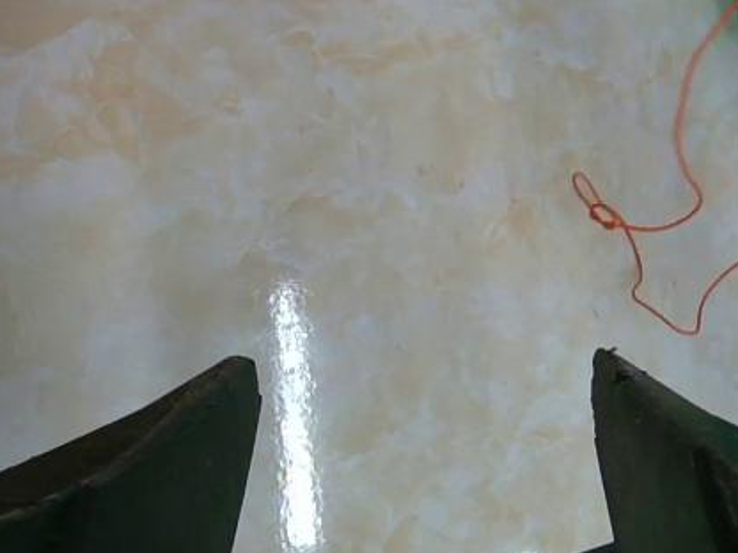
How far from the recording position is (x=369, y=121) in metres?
0.310

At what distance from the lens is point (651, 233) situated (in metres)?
0.399

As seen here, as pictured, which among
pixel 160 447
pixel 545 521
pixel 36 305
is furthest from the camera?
pixel 545 521

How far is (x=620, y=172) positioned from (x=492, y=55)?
0.344 feet

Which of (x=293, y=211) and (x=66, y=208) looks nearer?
(x=66, y=208)

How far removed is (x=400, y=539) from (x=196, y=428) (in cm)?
21.6

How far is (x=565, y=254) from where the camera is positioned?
0.363 m

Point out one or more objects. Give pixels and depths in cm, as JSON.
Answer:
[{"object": "small knot", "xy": [604, 217], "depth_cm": 37.9}]

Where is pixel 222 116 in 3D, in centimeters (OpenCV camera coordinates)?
(-5.7, -6.3, 27.7)

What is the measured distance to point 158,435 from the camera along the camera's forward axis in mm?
100

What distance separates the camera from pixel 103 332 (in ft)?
0.822

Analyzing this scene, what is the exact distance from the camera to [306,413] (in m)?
0.286

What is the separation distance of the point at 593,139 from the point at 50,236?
277mm

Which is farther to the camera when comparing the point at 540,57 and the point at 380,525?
the point at 540,57

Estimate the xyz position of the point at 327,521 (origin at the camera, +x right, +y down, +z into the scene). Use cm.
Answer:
(-1.7, 10.2, 28.7)

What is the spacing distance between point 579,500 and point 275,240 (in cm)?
21.3

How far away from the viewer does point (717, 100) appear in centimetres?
44.0

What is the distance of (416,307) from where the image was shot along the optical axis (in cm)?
31.5
